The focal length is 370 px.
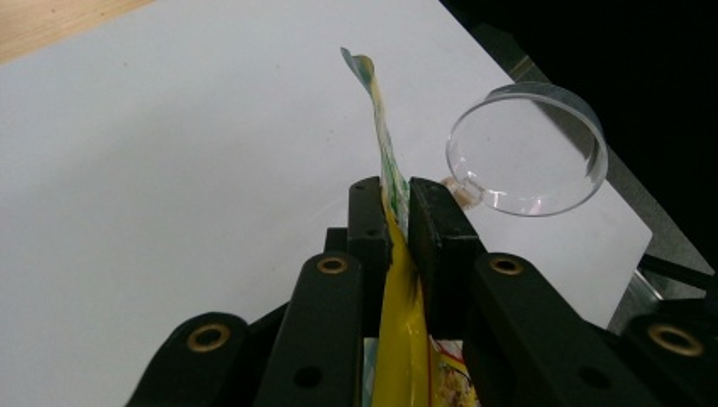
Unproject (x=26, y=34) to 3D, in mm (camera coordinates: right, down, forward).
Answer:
(-259, -131, 285)

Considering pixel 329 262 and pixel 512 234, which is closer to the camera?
pixel 329 262

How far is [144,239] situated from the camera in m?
0.26

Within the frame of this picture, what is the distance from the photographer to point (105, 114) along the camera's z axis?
272 mm

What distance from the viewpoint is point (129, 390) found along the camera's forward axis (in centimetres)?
22.9

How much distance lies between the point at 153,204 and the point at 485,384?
0.860 feet

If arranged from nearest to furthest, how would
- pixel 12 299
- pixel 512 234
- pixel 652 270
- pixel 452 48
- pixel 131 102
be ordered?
1. pixel 12 299
2. pixel 131 102
3. pixel 512 234
4. pixel 452 48
5. pixel 652 270

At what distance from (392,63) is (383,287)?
1.106ft

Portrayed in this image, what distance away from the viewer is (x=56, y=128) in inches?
10.19

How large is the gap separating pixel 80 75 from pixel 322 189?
20.1 centimetres

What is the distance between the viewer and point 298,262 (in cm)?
28.7

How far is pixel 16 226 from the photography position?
23.4 centimetres

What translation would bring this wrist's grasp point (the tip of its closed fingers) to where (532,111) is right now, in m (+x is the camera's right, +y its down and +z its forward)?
(0.075, -0.048, 0.069)

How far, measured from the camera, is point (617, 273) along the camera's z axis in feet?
1.29

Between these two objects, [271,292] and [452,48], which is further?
[452,48]

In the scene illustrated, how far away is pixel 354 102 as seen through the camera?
34.8 cm

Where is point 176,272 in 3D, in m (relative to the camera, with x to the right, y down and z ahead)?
(-0.128, 0.048, 0.257)

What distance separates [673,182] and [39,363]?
151.6cm

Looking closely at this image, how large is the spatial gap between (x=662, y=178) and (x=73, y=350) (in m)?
1.50

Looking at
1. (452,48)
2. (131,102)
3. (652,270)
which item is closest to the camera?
(131,102)

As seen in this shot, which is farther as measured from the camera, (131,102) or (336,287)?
(131,102)

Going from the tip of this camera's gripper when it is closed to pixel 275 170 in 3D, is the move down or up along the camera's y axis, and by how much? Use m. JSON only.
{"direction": "up", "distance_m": 0.029}

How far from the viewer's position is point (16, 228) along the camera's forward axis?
23.4cm

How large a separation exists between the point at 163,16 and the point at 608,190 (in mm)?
492

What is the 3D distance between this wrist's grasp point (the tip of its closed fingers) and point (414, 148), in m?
0.25

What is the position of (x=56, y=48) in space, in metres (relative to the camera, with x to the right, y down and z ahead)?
(-0.228, -0.117, 0.274)

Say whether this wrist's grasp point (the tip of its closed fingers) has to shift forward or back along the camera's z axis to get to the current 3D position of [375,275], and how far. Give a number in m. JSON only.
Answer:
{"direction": "back", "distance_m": 0.031}
